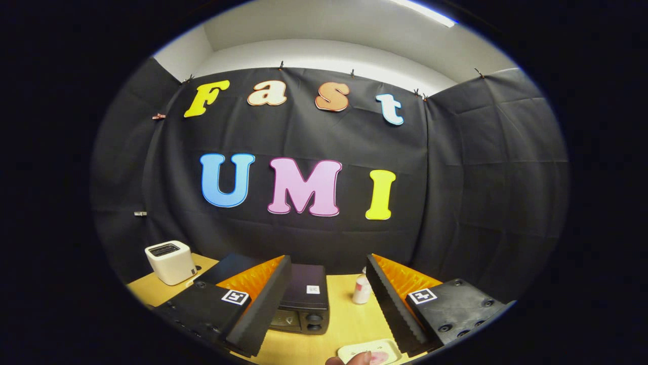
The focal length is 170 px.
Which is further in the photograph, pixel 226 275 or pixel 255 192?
pixel 255 192

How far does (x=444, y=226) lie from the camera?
807 millimetres

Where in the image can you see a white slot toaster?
[170,262]

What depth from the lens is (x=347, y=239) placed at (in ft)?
2.733

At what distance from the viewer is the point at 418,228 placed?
3.016 ft

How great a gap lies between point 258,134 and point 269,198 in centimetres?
38.8

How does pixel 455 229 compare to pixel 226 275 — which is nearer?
pixel 226 275

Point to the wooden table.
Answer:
(349,319)

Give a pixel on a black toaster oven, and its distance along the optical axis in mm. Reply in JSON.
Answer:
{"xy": [304, 299], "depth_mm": 284}

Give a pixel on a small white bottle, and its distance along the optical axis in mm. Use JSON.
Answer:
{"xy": [361, 290], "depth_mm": 442}

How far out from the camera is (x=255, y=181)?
764 mm

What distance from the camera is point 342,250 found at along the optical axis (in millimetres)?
828

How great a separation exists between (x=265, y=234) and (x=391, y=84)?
1402 millimetres

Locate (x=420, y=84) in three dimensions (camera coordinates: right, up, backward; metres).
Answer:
(0.816, 1.062, -1.005)

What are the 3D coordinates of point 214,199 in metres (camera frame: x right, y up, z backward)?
(-0.599, -0.062, -0.722)

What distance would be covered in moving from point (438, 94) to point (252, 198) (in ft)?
4.839

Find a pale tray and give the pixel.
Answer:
(367, 351)

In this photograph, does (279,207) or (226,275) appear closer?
(226,275)

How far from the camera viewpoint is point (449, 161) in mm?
814

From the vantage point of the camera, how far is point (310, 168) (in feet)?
2.656

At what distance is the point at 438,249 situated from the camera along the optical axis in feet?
2.631

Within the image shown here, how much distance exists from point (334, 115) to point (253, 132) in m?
0.452
